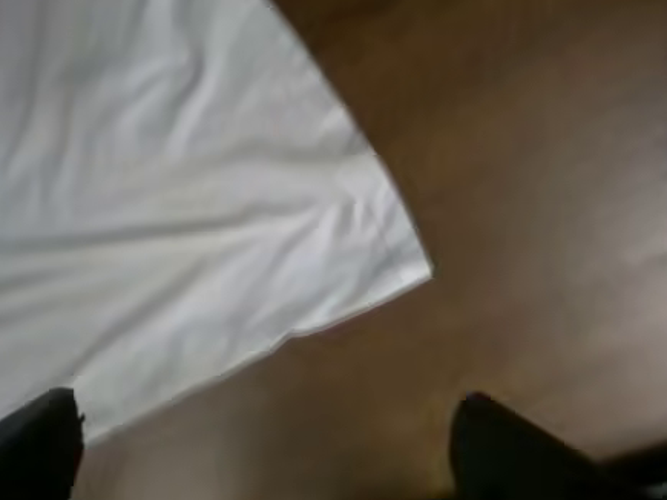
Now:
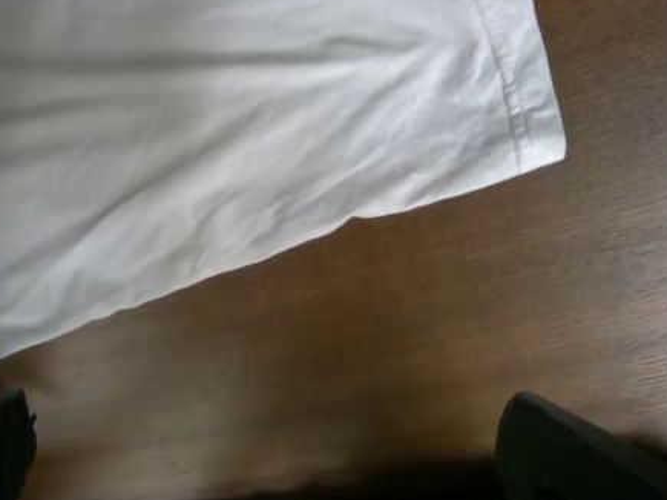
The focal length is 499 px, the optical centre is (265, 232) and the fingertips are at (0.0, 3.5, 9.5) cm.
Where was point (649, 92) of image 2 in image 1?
[484, 224]
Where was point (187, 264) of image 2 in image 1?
[165, 386]
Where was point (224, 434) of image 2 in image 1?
out of view
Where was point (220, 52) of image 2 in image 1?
[166, 223]
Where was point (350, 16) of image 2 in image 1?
[259, 189]
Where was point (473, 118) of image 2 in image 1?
[362, 253]
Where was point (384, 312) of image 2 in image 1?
[328, 398]
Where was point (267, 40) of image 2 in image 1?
[201, 211]
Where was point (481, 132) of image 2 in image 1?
[369, 262]
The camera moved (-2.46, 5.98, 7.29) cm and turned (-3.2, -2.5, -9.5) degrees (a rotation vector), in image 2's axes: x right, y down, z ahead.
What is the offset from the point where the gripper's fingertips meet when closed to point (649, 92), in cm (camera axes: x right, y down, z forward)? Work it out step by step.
Same point in image 1: (484, 224)
Lens distortion: small
Without the rotation = (484, 224) rotated by (3.2, 2.5, 9.5) degrees = (511, 235)
Shift in y = 235 − 92 = 143 px
Pixels from centre = 235 − 232 = 3 px
Depth = (focal length × move down − pixels from centre × move ahead) ÷ shift = (499 × 5.98 − 3 × 7.29) ÷ 143 = (2984.02 − 21.87) ÷ 143 = 2962.15 ÷ 143 = 20.7 cm
Right of the camera ≈ 16.1 cm
Down from the camera ≈ -5.9 cm
Offset = (right, down, depth) − fingertips = (16.1, -5.9, 20.7) − (0.0, 3.5, 9.5) = (16.1, -9.4, 11.2) cm
Between the fingers? no
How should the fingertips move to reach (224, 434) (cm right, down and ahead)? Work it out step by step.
Same point in image 1: out of view, so can't triangulate
Estimated depth ≈ 33.8 cm
Right of the camera = (x − centre x) × depth ÷ focal length = (224 − 265) × 33.8 ÷ 499 = -2.8 cm
Down from the camera = (y − centre y) × depth ÷ focal length = (434 − 232) × 33.8 ÷ 499 = 13.7 cm
Offset = (right, down, depth) − fingertips = (-2.8, 13.7, 33.8) − (0.0, 3.5, 9.5) = (-2.8, 10.2, 24.3) cm
Between the fingers? no
